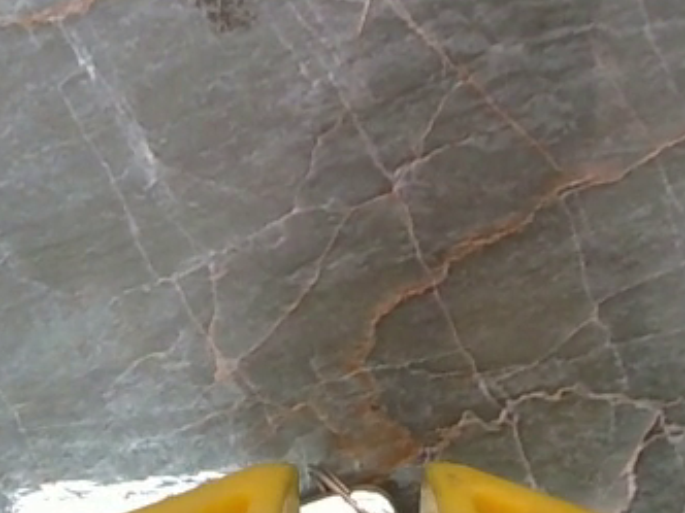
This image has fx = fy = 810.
Give the depth of the table at pixel 312,19 relative to the camera.
=> 0.100 m.
Find the distance between point 360,27 and the camera.
=> 0.099 m.
What distance separates point 285,334 from the camera?
=> 0.110 m.
